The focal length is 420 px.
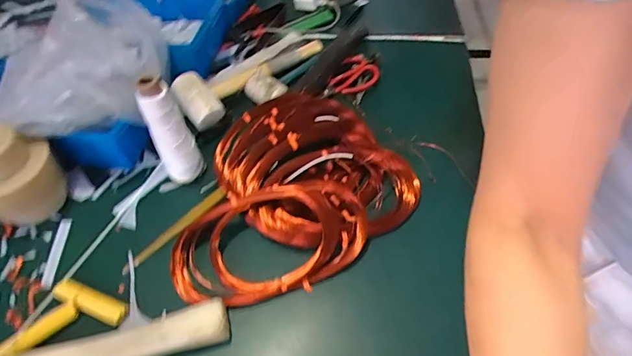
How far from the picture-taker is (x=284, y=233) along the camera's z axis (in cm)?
56.0

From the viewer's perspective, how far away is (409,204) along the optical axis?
55.5 centimetres

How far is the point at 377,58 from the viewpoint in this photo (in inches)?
30.32

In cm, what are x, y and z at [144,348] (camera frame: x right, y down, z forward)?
(-18.5, 18.3, 45.0)

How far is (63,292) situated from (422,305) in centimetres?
43.8

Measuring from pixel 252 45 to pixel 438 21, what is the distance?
1.834 feet

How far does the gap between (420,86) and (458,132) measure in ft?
0.370

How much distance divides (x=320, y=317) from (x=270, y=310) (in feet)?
0.201

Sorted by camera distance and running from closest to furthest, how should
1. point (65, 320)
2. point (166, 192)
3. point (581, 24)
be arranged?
point (581, 24) → point (65, 320) → point (166, 192)

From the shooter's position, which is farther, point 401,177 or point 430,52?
point 430,52

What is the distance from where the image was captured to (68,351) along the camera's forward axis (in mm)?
447

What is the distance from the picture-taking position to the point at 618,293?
1.264 ft

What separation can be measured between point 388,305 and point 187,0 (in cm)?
65.5

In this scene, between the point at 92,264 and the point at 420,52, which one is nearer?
the point at 92,264

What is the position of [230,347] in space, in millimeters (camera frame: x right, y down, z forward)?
(-97, 193, 476)

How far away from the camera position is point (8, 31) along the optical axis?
0.807 m

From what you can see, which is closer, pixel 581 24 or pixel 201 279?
pixel 581 24

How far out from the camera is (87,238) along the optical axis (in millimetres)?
567

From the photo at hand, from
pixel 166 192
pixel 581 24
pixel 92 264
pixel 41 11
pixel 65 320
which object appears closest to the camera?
pixel 581 24

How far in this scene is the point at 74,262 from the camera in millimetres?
546

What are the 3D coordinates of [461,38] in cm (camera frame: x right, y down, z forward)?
(28.9, -27.7, 82.9)

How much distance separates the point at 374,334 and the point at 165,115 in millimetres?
378

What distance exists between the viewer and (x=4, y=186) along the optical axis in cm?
52.0
